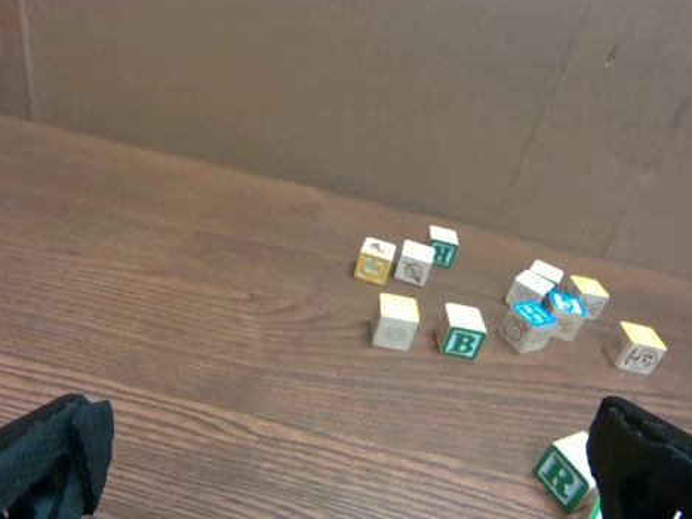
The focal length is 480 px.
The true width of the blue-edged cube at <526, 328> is four centimetres.
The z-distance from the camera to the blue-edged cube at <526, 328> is forty-one centimetres.
